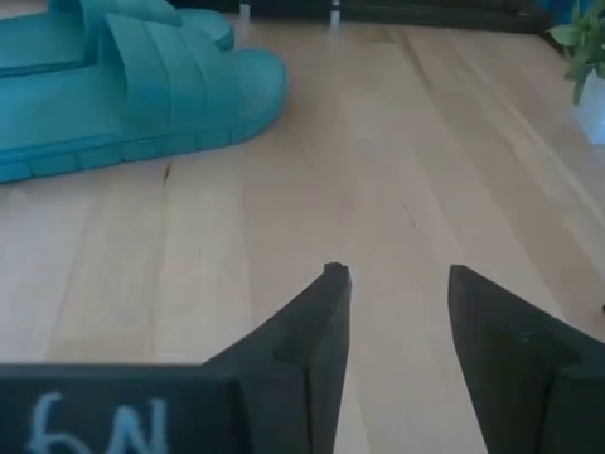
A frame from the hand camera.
Relative to the gripper, the green slide @ x=39, y=43 is on the left.
In the wrist camera image, pointing straight at the green slide @ x=39, y=43 requires the gripper to move up.
Along the gripper's pointing direction, the green slide @ x=39, y=43 lies ahead of the fingertips by 25.4 cm.
Laterally, the wide strap @ x=168, y=61 lies away from the gripper tips by 14.0 cm left.
Relative to where the jaws point in the wrist view, the wide strap @ x=168, y=61 is 6.4 cm up.
For the fingertips to be even with the wide strap @ x=168, y=61, the arm must advance 20.3 cm.
